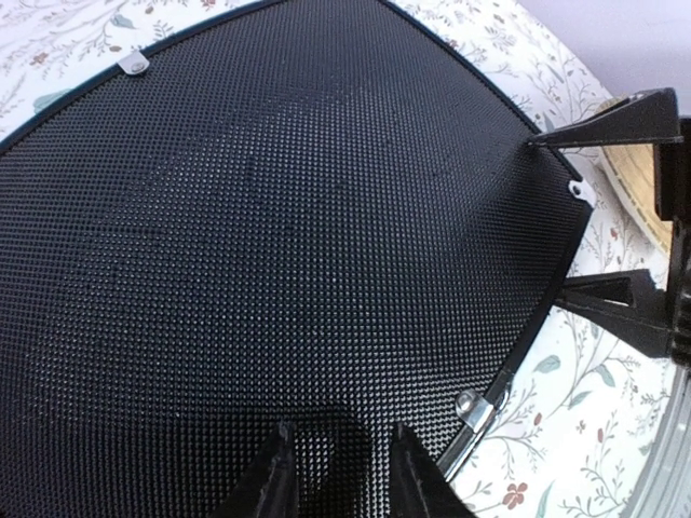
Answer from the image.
Need depth of the point at 138,97 from the camera. Answer in a sentence.
It's about 0.121 m away.
Need depth of the point at 270,124 from the camera. Answer in a sentence.
It's about 0.131 m away.
Need depth of the point at 154,353 from the camera. Answer in a sentence.
It's about 0.094 m away.
Need depth of the point at 120,242 from the camera. Answer in a sentence.
It's about 0.102 m away.
Need depth of the point at 53,144 from the camera. Answer in a sentence.
It's about 0.104 m away.
Need depth of the point at 86,164 from the camera. Answer in a sentence.
It's about 0.106 m away.
